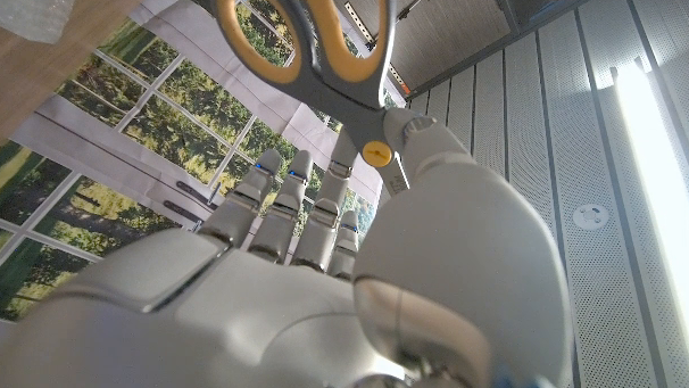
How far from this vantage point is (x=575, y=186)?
115.2cm

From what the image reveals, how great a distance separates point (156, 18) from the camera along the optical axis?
0.614 meters

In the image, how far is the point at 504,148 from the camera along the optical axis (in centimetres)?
150.1

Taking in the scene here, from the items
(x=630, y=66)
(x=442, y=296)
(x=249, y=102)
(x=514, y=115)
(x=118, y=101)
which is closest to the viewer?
(x=442, y=296)

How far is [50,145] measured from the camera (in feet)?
1.506

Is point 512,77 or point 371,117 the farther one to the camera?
point 512,77

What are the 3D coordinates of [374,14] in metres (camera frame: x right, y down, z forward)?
(0.222, -1.221, 1.919)

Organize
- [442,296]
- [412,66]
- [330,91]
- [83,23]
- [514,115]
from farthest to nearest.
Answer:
[412,66]
[514,115]
[83,23]
[330,91]
[442,296]

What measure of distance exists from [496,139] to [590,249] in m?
0.767

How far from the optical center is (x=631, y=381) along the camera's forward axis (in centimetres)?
78.7

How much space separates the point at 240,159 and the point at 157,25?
13.09 inches

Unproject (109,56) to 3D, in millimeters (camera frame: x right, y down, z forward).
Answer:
(-491, -265, 542)

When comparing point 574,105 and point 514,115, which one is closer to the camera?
point 574,105

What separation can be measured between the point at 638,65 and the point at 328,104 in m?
1.818

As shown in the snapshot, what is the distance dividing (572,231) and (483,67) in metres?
1.326

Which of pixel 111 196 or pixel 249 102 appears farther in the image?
pixel 249 102

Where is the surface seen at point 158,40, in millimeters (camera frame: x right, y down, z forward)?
(-433, -329, 603)

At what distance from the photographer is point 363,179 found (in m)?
0.912

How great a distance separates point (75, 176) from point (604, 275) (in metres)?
1.592

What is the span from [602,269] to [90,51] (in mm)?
1650

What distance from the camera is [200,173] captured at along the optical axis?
0.603 m

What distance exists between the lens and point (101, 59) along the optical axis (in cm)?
53.2

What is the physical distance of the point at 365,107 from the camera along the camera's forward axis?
114 millimetres
